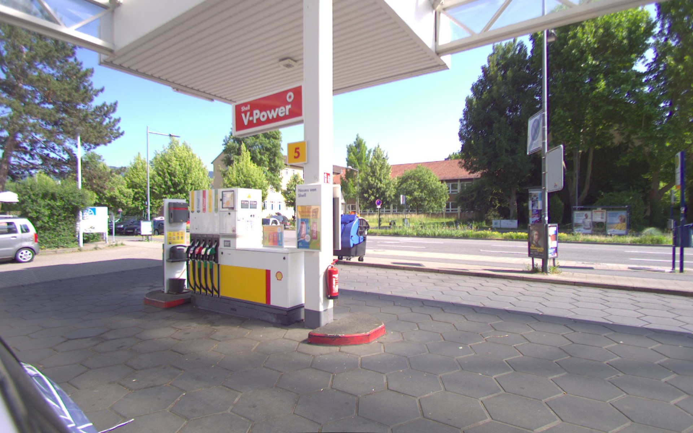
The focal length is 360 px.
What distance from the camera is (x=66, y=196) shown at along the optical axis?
1628cm

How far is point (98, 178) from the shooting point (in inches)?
984

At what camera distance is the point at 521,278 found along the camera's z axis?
8.28 meters

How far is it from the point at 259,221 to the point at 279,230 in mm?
693

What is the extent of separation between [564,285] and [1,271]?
15427 mm

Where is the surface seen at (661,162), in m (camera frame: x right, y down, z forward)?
(28.14, -4.47, 31.61)

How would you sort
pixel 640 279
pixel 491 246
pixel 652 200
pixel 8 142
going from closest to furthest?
pixel 640 279 < pixel 491 246 < pixel 8 142 < pixel 652 200

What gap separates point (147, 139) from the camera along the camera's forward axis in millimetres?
23707

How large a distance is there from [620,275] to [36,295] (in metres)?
13.9

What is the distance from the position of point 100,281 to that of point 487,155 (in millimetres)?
34926

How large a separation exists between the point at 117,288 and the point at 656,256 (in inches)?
779

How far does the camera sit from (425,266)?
433 inches

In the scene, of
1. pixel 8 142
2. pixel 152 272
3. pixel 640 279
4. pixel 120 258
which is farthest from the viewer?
pixel 8 142

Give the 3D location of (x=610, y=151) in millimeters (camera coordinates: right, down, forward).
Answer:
(29286, -6731, 39162)

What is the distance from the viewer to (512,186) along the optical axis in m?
38.3

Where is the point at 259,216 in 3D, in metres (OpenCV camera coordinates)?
(-1.33, 0.02, 5.85)

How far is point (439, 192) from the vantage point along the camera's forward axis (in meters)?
55.7

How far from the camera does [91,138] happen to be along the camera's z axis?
22928mm

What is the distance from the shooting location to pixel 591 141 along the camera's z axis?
33990 mm

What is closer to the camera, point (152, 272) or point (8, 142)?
point (152, 272)

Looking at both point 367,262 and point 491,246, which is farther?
point 491,246

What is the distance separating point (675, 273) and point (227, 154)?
206ft

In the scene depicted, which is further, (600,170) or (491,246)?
(600,170)
